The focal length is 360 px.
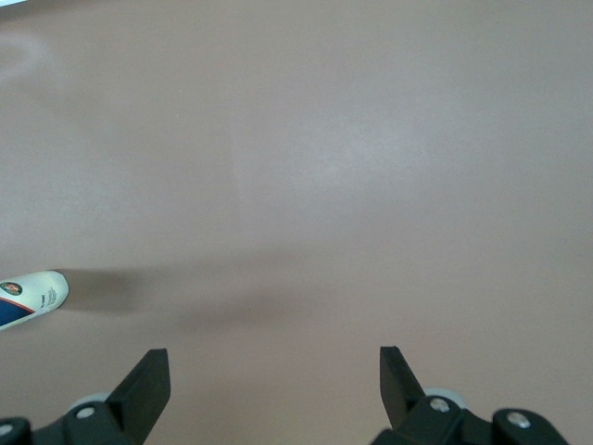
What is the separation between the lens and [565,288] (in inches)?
24.66

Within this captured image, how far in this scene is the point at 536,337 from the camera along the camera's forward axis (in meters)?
0.635

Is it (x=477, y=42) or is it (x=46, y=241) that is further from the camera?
(x=46, y=241)

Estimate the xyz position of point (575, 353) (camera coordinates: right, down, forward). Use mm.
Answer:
(496, 232, 636)

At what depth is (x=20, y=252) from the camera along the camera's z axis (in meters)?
0.638

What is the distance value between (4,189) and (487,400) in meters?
0.947

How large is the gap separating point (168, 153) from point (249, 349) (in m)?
0.377

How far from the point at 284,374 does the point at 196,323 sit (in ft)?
0.604

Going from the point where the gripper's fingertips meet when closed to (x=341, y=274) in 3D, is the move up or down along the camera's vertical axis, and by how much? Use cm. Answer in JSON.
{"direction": "down", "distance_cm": 3.0}

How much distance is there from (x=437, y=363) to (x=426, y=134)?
407 mm

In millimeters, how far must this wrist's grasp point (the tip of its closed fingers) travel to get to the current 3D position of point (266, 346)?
509

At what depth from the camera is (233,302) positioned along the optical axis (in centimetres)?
63.9

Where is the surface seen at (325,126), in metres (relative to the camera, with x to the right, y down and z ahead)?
(0.046, -0.166, 0.611)

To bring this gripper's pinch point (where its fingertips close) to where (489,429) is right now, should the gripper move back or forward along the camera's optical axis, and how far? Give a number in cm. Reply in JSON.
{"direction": "back", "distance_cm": 6.4}

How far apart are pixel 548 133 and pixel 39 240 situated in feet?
2.986

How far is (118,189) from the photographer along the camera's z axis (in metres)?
0.627

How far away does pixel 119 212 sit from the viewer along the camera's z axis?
63.0 centimetres

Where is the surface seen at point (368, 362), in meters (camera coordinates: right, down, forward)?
(0.126, 0.251, 0.644)

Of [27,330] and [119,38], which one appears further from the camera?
[27,330]

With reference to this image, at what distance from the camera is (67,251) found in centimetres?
63.7

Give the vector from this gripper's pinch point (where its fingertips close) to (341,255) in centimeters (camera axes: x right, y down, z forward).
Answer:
(8.6, -0.5, 46.5)

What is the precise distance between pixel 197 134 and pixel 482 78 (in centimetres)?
49.2

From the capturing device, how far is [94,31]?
60.4 centimetres

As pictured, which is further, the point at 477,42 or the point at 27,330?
the point at 27,330

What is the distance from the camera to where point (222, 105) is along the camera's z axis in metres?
0.611
